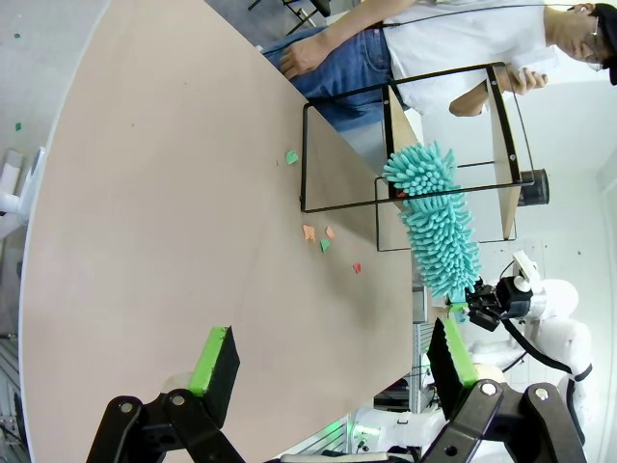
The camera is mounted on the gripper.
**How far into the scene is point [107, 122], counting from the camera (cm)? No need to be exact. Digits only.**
27

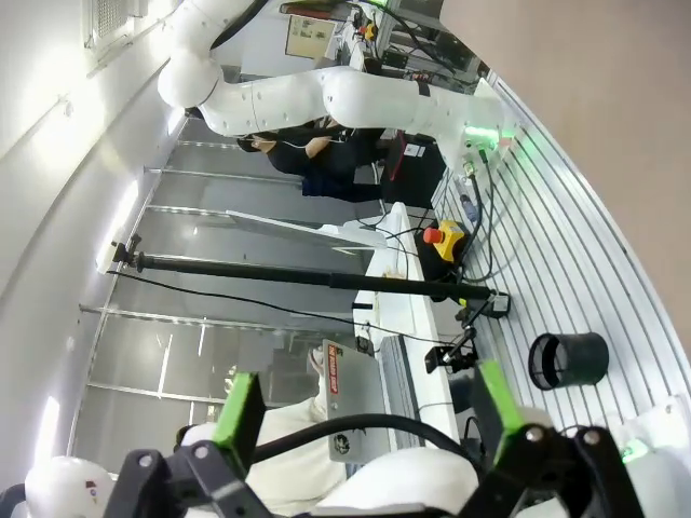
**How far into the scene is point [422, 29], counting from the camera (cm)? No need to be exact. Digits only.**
202

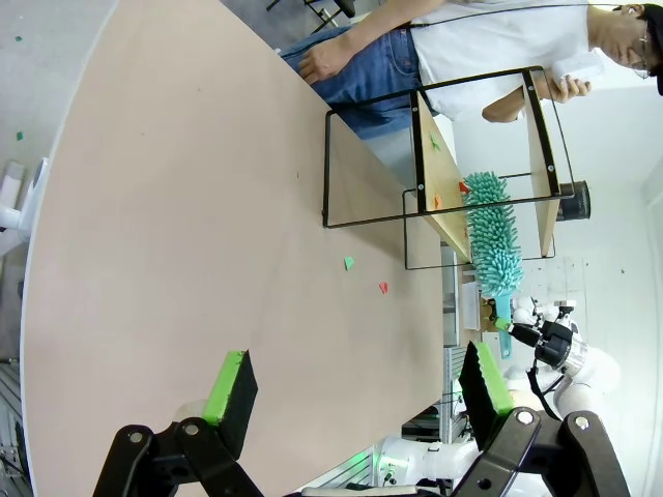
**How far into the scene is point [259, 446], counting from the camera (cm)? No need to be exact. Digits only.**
39

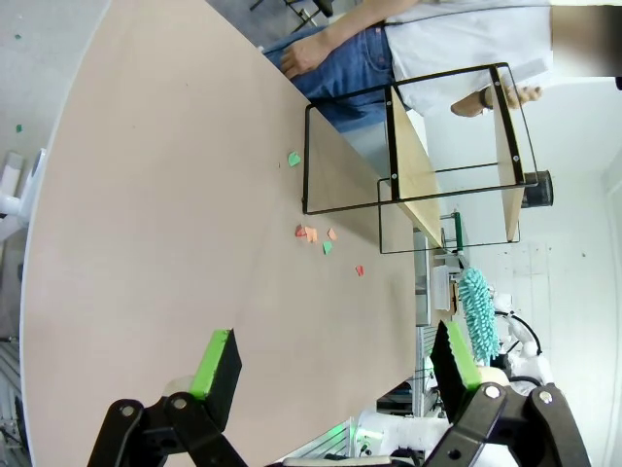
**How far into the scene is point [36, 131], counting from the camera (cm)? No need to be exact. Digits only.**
87

